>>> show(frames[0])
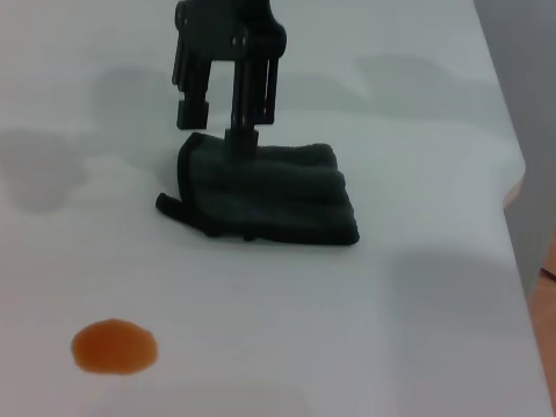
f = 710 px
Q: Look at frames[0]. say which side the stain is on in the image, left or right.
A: left
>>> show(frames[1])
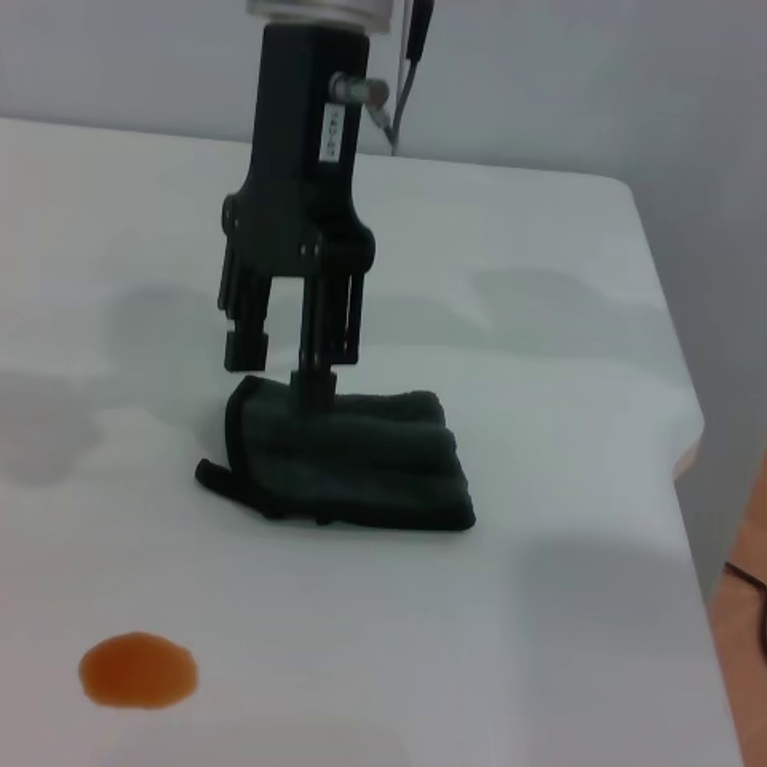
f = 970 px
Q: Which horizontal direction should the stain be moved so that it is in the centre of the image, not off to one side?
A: right
